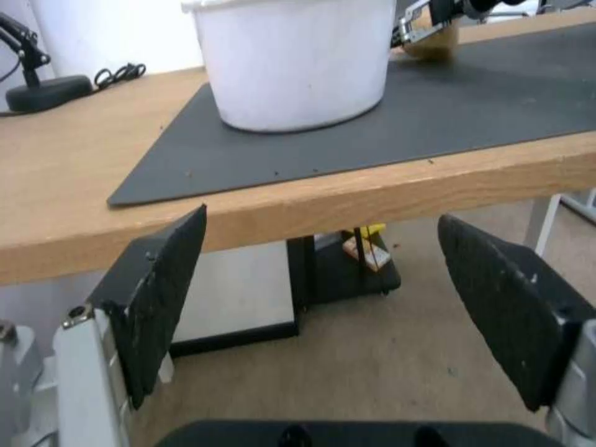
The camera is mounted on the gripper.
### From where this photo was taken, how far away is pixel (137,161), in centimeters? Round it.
29 cm

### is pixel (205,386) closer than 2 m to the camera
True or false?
true

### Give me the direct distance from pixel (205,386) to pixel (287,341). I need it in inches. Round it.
12 in

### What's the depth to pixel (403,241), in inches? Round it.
58 in

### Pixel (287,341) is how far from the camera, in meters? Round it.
1.13 m

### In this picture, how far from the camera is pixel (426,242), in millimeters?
1465 mm

